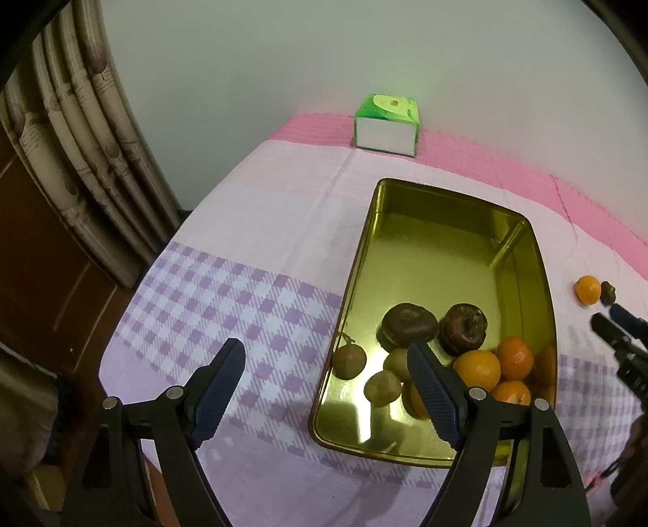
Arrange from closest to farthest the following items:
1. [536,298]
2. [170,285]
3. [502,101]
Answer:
1. [536,298]
2. [170,285]
3. [502,101]

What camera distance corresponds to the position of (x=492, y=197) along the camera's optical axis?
11.14 inches

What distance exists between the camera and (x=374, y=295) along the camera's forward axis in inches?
8.41

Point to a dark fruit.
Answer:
[607, 292]

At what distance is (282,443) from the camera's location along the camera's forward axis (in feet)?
0.498

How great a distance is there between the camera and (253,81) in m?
0.408

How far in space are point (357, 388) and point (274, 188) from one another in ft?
0.829

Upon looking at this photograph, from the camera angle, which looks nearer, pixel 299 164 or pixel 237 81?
pixel 299 164

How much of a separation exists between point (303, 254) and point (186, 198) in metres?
0.884

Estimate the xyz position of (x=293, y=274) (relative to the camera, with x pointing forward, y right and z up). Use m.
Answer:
(0.230, -0.029, 0.000)

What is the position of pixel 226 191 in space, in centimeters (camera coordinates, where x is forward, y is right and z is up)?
(31.1, -13.6, 11.5)

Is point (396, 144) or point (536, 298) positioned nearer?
point (536, 298)

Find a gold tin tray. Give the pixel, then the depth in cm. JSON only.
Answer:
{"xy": [453, 227], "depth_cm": 24.9}

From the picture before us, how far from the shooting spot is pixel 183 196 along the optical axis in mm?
871

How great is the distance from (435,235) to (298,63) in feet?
1.380

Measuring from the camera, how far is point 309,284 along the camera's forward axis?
0.223 m

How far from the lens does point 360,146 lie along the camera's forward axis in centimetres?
34.8

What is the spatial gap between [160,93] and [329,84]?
524mm

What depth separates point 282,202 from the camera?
0.287 meters
